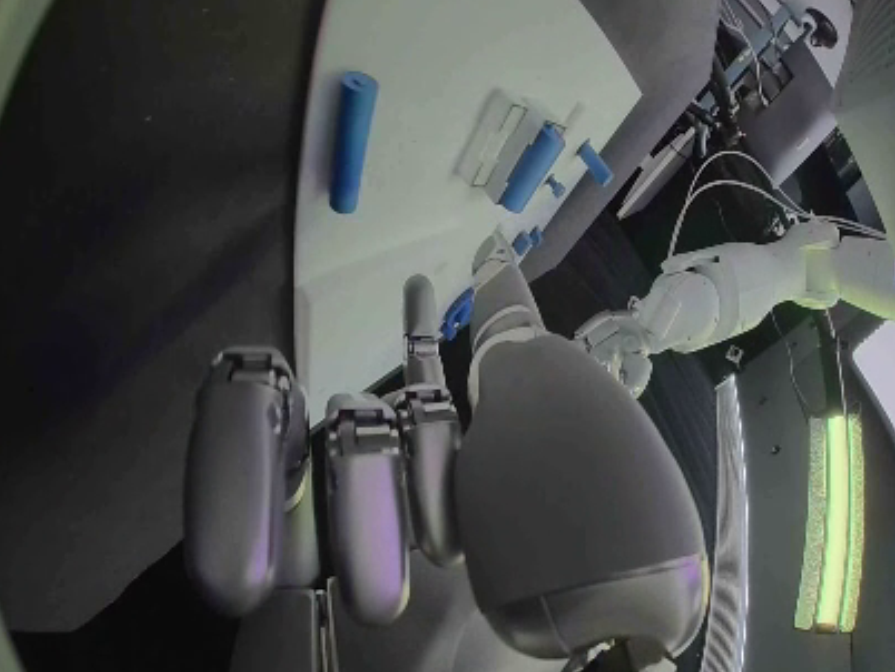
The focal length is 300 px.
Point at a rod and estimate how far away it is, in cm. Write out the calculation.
Pixel: (350, 139)
Opposite edges: (345, 213), (360, 71)
Size in pixels = √((360 - 345)² + (213 - 71)²) = 143 px
Actual size ≈ 4.9 cm
Distance = focal length · actual size / size in pixels = 300 · 4.9 / 143 = 10.3 cm
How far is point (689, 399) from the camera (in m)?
1.995
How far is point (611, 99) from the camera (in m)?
0.249
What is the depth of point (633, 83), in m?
0.253
